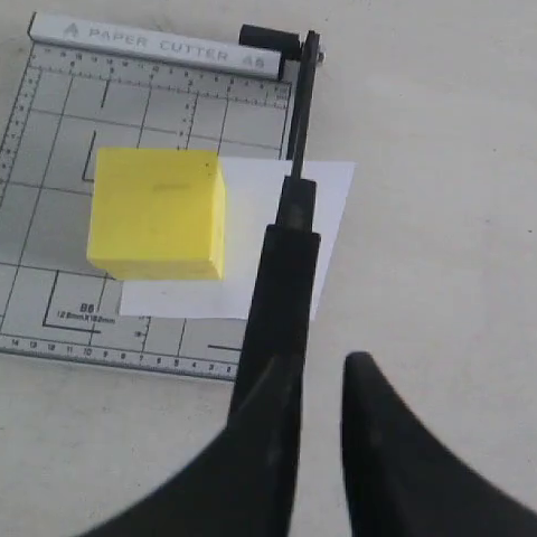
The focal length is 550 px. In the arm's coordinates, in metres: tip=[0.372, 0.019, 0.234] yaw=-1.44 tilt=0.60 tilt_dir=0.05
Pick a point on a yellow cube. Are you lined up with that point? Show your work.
Yellow cube: at (158, 213)
Going straight down, the gripper lands at: (294, 386)
Gap right in the picture: about -0.073 m
Gap up in the picture: about 0.083 m
Picture right, in the arm's axes = (cos(yaw), sin(yaw)) = (cos(-1.44), sin(-1.44)) = (0.130, -0.991)
Picture up, in the arm's axes = (-sin(yaw), cos(yaw)) = (0.991, 0.130)
Move = gap right * picture right + gap up * picture up = -0.073 * (0.130, -0.991) + 0.083 * (0.991, 0.130) = (0.073, 0.083) m
New position = tip + move = (0.372, 0.019) + (0.073, 0.083) = (0.445, 0.102) m
Distance to move = sqrt(0.073^2 + 0.083^2) = 0.111 m
Lined up (within 0.02 m)? 0.111 >= 0.02, so no
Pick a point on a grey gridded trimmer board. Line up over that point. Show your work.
Grey gridded trimmer board: at (37, 145)
Going straight down, the gripper lands at: (294, 386)
Gap right in the picture: about -0.164 m
Gap up in the picture: about 0.143 m
Picture right, in the arm's axes = (cos(yaw), sin(yaw)) = (cos(-1.44), sin(-1.44)) = (0.130, -0.991)
Picture up, in the arm's axes = (-sin(yaw), cos(yaw)) = (0.991, 0.130)
Move = gap right * picture right + gap up * picture up = -0.164 * (0.130, -0.991) + 0.143 * (0.991, 0.130) = (0.120, 0.181) m
New position = tip + move = (0.372, 0.019) + (0.120, 0.181) = (0.492, 0.200) m
Distance to move = sqrt(0.120^2 + 0.181^2) = 0.217 m
Lined up already (within 0.02 m)? 0.217 >= 0.02, so no
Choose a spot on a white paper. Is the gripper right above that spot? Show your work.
White paper: at (250, 246)
Going straight down, the gripper lands at: (294, 386)
Gap right in the picture: about -0.031 m
Gap up in the picture: about 0.082 m
Picture right, in the arm's axes = (cos(yaw), sin(yaw)) = (cos(-1.44), sin(-1.44)) = (0.130, -0.991)
Picture up, in the arm's axes = (-sin(yaw), cos(yaw)) = (0.991, 0.130)
Move = gap right * picture right + gap up * picture up = -0.031 * (0.130, -0.991) + 0.082 * (0.991, 0.130) = (0.077, 0.041) m
New position = tip + move = (0.372, 0.019) + (0.077, 0.041) = (0.449, 0.060) m
Distance to move = sqrt(0.077^2 + 0.041^2) = 0.087 m
Lined up (within 0.02 m)? 0.087 >= 0.02, so no
